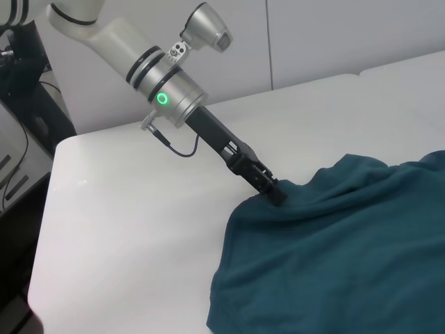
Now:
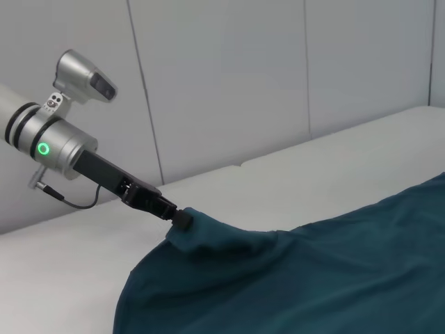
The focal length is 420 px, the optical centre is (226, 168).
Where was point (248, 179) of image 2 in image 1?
[366, 92]
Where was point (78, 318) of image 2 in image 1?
[189, 217]
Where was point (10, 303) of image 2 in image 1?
[130, 194]
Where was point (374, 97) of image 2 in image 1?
out of view
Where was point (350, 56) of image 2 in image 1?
out of view
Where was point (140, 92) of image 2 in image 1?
out of view
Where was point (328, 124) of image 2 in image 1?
out of view
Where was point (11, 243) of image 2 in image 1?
[129, 136]
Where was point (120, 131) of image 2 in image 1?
[234, 29]
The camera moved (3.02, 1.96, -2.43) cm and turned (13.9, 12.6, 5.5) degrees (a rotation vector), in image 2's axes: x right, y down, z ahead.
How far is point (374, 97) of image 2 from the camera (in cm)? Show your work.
In image 1: out of view, so can't triangulate
Estimated depth ≈ 110.7 cm
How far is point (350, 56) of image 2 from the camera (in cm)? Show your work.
In image 1: out of view, so can't triangulate
Estimated depth ≈ 103.2 cm
